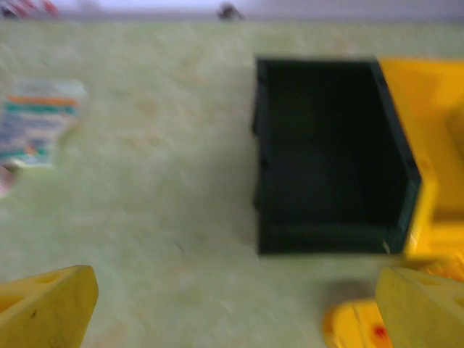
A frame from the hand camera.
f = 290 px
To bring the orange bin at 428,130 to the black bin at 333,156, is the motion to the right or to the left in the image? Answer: Left
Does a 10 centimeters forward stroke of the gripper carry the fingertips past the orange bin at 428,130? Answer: No
